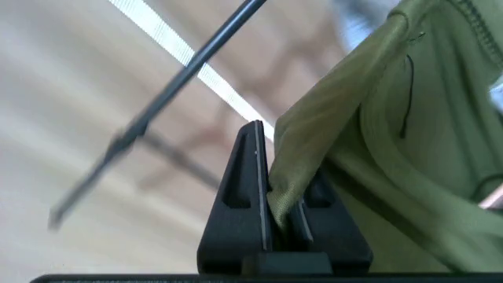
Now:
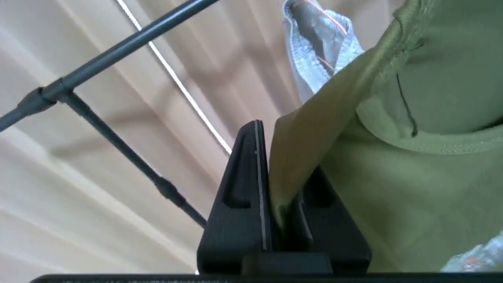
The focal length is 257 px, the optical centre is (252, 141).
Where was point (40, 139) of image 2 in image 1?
[125, 177]
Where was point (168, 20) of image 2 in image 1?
[216, 42]
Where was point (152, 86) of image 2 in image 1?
[208, 107]
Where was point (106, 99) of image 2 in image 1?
[171, 129]
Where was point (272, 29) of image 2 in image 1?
[312, 21]
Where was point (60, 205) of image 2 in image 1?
[150, 232]
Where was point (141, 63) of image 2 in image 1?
[195, 88]
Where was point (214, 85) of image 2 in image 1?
[266, 92]
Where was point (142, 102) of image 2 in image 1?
[202, 124]
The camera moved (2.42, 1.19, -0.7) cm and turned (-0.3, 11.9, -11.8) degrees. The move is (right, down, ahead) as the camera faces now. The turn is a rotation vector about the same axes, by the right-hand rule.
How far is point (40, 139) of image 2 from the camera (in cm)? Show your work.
Same point in image 1: (125, 177)
Lens distortion: too large to triangulate
Depth by eye ≈ 64.5 cm
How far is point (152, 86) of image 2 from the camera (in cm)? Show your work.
Same point in image 1: (208, 107)
Lens distortion: small
With the camera's turn undone = (208, 107) rotated by (0.3, -11.9, 11.8) degrees = (159, 89)
Shift in x = 159 - 152 = 7 px, too small to triangulate
Depth by eye ≈ 67.5 cm
